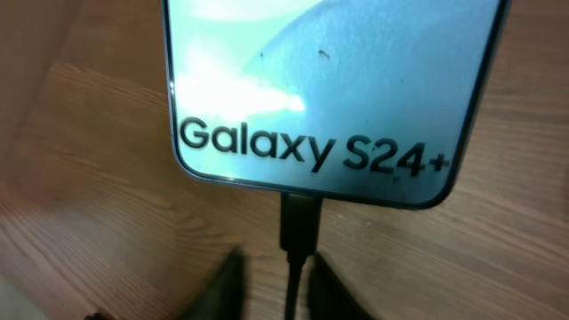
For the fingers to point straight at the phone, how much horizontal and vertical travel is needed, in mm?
right: 11, up: 58
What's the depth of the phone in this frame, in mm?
66
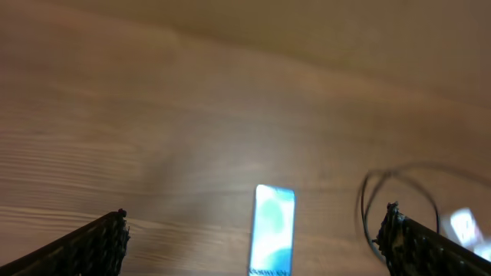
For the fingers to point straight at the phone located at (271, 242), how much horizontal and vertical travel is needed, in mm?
right: 46, down: 290
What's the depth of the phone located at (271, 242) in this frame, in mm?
444
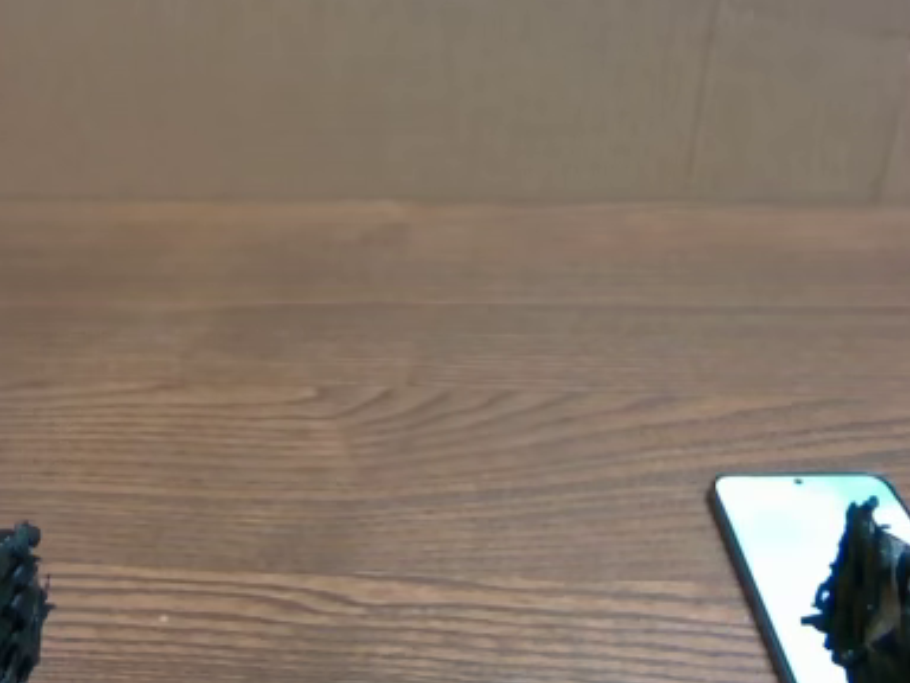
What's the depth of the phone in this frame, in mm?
317
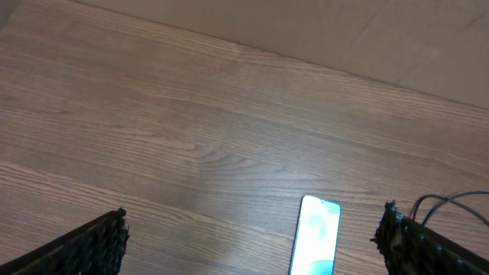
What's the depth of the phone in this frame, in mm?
457
